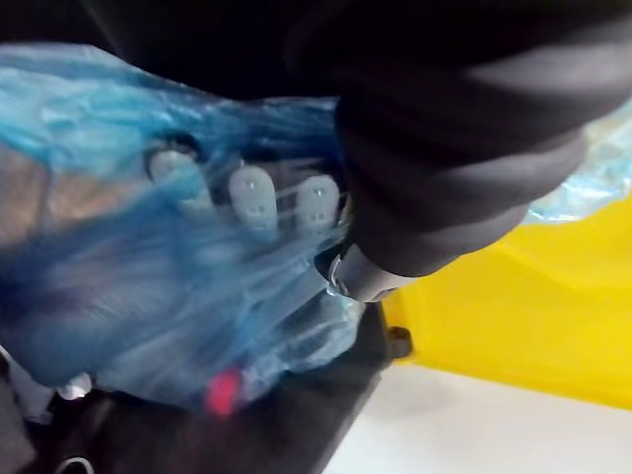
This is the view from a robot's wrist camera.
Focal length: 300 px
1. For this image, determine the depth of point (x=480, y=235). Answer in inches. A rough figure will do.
roughly 3 in
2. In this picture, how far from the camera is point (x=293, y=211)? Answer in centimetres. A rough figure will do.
roughly 11 cm
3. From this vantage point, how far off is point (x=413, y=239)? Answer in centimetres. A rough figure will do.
roughly 8 cm
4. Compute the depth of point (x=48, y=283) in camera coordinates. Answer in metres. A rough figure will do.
roughly 0.11 m
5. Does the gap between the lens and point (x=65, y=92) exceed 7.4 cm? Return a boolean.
true
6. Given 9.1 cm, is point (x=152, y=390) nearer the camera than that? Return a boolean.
false
